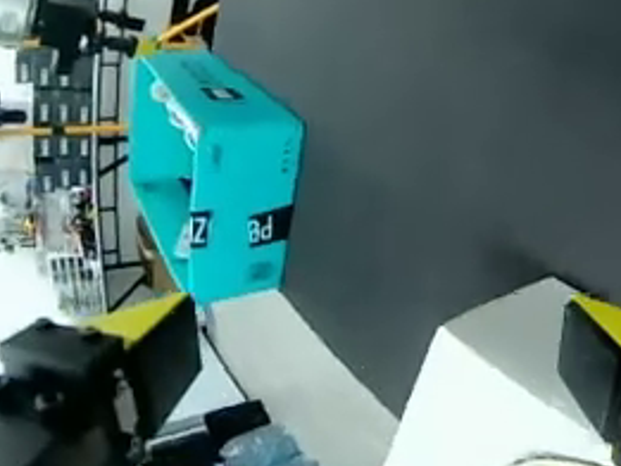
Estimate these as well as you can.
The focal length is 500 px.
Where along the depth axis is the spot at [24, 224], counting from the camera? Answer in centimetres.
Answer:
336
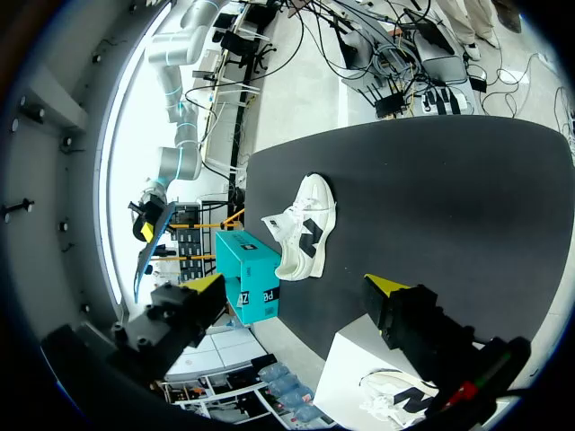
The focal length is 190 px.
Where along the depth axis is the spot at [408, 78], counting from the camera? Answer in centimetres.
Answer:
73
